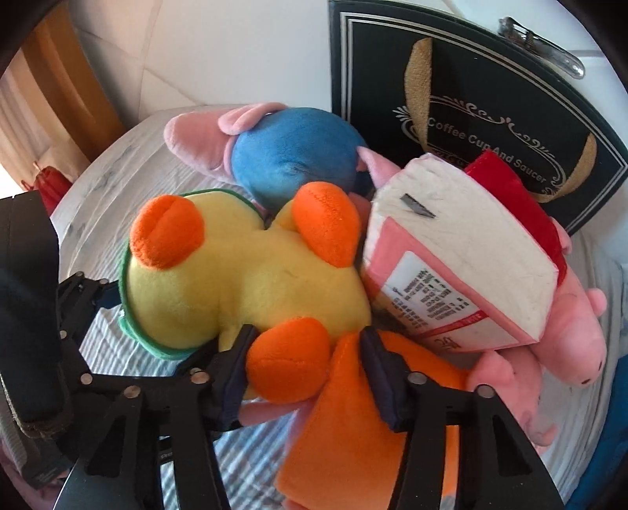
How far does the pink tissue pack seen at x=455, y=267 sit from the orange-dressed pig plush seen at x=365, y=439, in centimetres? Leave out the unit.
7

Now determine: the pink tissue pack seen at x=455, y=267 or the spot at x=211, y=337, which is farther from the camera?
spot at x=211, y=337

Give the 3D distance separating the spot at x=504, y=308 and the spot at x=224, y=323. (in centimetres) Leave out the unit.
13

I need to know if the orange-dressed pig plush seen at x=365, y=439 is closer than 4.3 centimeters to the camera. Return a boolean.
false

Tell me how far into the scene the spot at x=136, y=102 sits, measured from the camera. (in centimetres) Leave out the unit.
37

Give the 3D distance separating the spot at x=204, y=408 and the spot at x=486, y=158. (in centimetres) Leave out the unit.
19

